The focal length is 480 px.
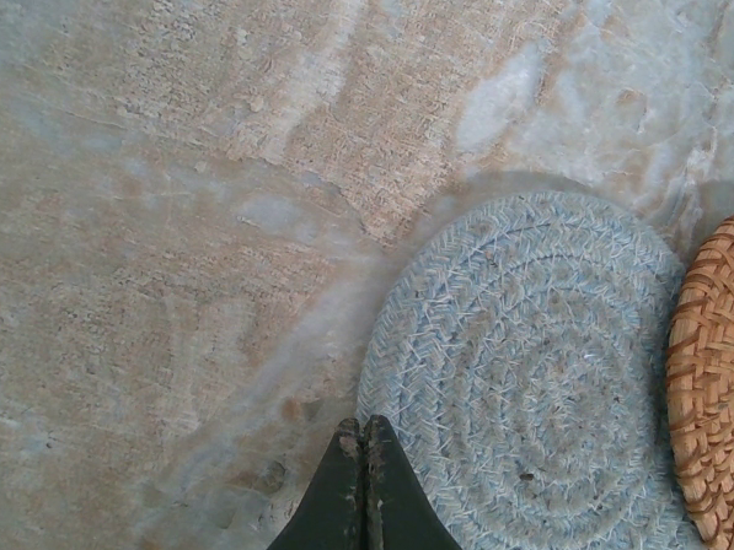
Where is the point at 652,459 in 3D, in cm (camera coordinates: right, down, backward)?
(7.1, 4.6, -12.0)

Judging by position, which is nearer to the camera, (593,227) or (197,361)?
(197,361)

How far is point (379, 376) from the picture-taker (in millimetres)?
100

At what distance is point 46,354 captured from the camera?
0.083 m

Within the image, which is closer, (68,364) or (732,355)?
(68,364)

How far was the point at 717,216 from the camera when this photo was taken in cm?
14.4

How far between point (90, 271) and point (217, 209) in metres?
0.026

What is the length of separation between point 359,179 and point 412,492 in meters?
0.065

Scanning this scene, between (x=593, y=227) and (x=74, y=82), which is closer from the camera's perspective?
(x=74, y=82)

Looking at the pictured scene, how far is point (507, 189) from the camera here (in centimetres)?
11.9

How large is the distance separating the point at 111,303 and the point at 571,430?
0.102 m

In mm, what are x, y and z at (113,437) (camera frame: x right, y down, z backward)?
(-46, 30, -86)

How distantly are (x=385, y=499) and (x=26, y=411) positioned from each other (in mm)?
65

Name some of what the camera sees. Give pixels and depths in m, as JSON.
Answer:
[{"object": "woven wicker coaster", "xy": [714, 387], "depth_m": 0.122}, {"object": "blue-grey braided coaster", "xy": [530, 373], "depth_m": 0.109}]

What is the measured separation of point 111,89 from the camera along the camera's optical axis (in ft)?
0.295

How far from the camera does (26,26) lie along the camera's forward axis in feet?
0.281

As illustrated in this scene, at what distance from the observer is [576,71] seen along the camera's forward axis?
0.129 metres

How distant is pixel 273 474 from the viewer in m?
0.095
